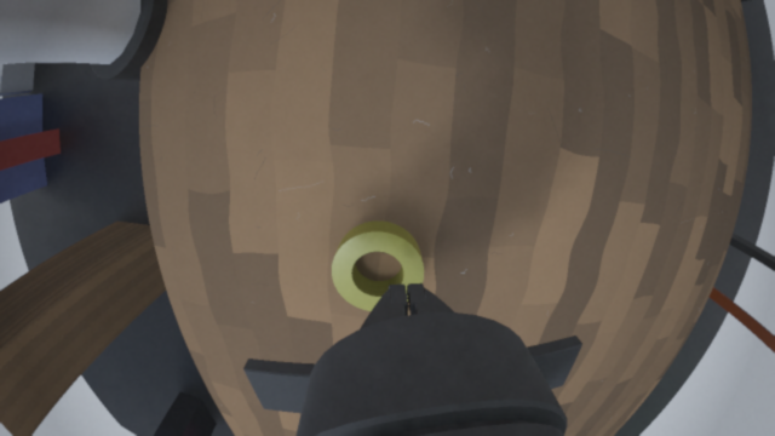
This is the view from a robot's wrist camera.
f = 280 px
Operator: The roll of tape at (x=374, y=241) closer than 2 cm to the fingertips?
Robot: No
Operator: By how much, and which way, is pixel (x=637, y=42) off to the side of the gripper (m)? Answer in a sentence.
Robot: Lining my fingers up with pixel (x=637, y=42) takes a sideways move of 0.189 m to the right.
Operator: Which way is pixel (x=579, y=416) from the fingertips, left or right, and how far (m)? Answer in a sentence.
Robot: With respect to the gripper tips, the lateral displacement of pixel (x=579, y=416) is 0.269 m to the right.
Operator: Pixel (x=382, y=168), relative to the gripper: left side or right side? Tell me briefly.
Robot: To grasp pixel (x=382, y=168), the jaws have to slide left.
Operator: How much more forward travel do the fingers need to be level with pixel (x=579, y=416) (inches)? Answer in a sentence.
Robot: In the gripper's forward direction, the gap from the tips to pixel (x=579, y=416) measures 1.7 in.
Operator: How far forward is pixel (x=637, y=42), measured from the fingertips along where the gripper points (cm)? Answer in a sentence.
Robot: Pixel (x=637, y=42) lies ahead of the gripper tips, along the gripper axis, by 4.0 cm.
